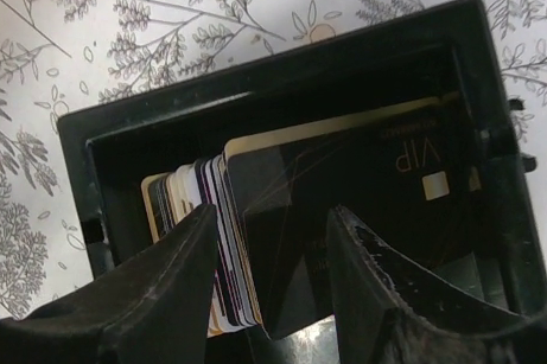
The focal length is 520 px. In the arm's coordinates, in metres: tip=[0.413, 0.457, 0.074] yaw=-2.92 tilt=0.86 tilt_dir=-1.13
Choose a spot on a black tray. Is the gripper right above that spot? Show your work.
Black tray: at (425, 56)
Where the gripper would land: (272, 214)
Error right in the picture ≈ 0.042 m
Error up in the picture ≈ 0.042 m
Picture right, in the arm's axes = (cos(yaw), sin(yaw)) = (cos(-2.92), sin(-2.92)) = (-0.976, -0.220)
Picture up, in the arm's axes = (-sin(yaw), cos(yaw)) = (0.220, -0.976)
Move = error right × picture right + error up × picture up = 0.042 × (-0.976, -0.220) + 0.042 × (0.220, -0.976) = (-0.032, -0.050) m
Goal = tip + move = (0.413, 0.457) + (-0.032, -0.050) = (0.381, 0.407) m
Length of the move = √((-0.032)² + (-0.050)²) = 0.059 m
Lined up (within 0.02 m)? 0.059 ≥ 0.02, so no
